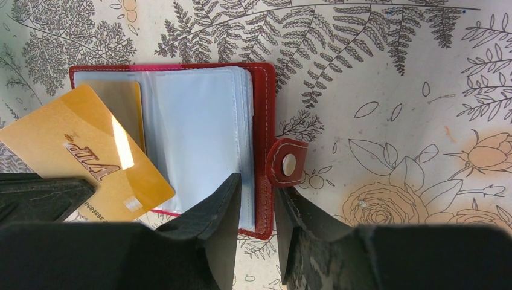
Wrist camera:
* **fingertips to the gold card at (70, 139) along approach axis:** 0.6 inches
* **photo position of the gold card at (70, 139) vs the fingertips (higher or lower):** higher
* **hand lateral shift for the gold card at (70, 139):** left 4.2 inches
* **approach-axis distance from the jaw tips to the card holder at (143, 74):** 2.3 inches
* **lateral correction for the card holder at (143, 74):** left 2.8 inches
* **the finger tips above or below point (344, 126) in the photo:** below
